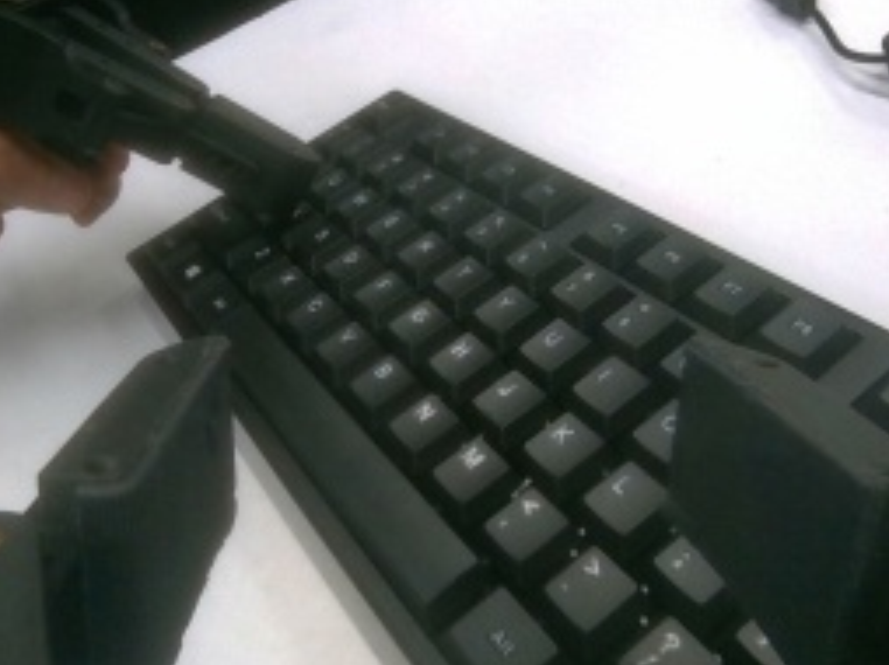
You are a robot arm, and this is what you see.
The Euclidean distance from the black keyboard at (463,309) to the space bar at (425,558) measures 7.5 centimetres.
The space bar at (425,558) and the black keyboard at (463,309) differ in depth, and the closer of them is the space bar.
In reality, the space bar at (425,558) is 1.7 centimetres wide.
